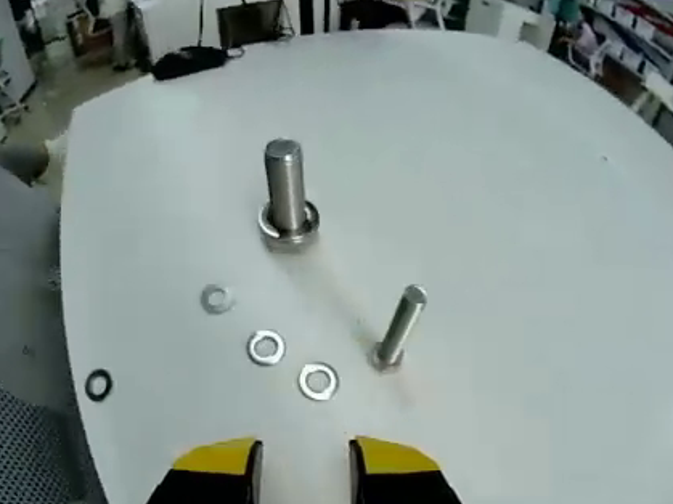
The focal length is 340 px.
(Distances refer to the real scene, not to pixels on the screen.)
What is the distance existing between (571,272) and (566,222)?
0.06 metres

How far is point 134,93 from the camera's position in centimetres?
38.4

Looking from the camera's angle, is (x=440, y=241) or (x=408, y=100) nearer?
(x=440, y=241)

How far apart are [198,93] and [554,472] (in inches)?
18.94

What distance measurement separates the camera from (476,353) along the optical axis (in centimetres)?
16.9

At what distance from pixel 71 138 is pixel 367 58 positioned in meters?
0.42

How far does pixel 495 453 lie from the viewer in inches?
5.28

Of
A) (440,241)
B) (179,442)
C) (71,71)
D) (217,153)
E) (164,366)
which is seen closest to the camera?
(179,442)

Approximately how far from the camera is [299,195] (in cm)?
18.0

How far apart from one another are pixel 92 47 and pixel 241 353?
4716 millimetres

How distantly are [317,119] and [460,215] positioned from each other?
0.17 metres

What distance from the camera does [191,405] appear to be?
142mm

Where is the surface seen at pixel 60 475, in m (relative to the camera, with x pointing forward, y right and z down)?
(0.109, -0.150, 0.121)

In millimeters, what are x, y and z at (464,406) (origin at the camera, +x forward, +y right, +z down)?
(150, 67, 75)

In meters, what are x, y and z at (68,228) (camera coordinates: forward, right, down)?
(0.215, -0.216, -0.026)

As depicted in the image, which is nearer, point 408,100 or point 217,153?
point 217,153

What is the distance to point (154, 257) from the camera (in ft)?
0.65

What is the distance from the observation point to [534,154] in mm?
313

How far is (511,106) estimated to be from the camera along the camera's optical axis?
39.2 cm

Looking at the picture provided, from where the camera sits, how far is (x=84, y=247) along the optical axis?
7.96 inches

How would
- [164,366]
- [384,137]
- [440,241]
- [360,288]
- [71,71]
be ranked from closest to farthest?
[164,366]
[360,288]
[440,241]
[384,137]
[71,71]

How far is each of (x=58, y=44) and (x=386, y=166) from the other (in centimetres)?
538.5

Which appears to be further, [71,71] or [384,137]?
[71,71]
